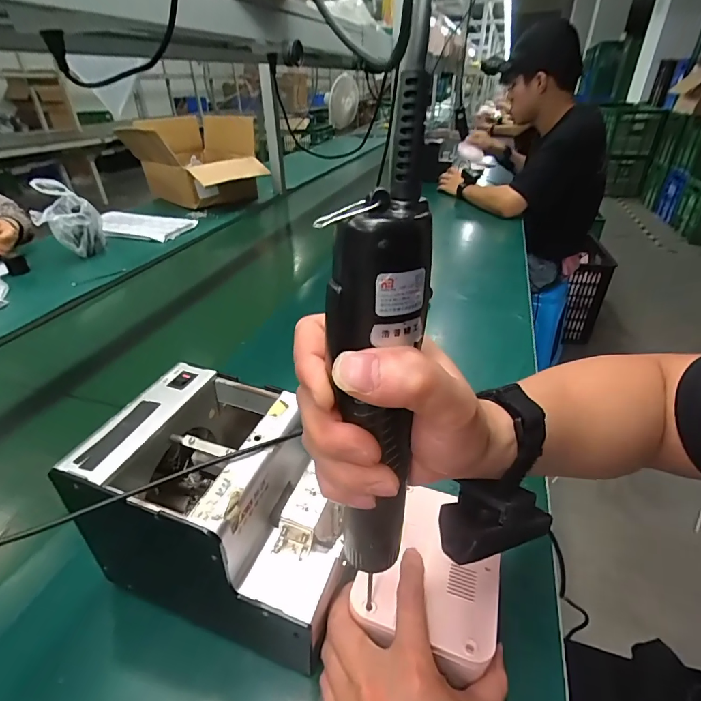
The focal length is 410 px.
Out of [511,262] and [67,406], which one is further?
[511,262]

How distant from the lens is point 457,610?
0.905ft

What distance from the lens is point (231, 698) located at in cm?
28.0

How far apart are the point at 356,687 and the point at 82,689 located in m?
0.196

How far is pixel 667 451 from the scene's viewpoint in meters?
0.308

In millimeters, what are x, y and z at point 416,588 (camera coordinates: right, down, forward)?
(43, 155, 266)

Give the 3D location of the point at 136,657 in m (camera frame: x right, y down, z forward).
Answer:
(-0.153, 0.220, 0.292)

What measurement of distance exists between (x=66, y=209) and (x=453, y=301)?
938 mm

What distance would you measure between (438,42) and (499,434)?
194.6 cm

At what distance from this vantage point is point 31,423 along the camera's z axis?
20.24 inches

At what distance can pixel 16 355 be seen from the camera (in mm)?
1092

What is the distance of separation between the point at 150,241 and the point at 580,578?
1423 millimetres

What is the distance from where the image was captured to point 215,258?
124.3cm

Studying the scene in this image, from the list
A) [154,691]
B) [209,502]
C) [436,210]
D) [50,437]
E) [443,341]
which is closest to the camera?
[209,502]

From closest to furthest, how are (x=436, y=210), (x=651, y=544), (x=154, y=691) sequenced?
(x=154, y=691), (x=651, y=544), (x=436, y=210)

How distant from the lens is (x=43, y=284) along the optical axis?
87.6cm

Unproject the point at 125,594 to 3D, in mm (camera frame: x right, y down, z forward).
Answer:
(-177, 192, 320)

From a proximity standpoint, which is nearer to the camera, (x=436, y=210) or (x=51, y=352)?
(x=51, y=352)

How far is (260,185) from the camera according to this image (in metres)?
1.411

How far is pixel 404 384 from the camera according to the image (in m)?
0.148

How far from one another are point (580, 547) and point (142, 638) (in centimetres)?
113.3

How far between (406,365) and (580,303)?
2.025m

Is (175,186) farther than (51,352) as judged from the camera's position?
Yes
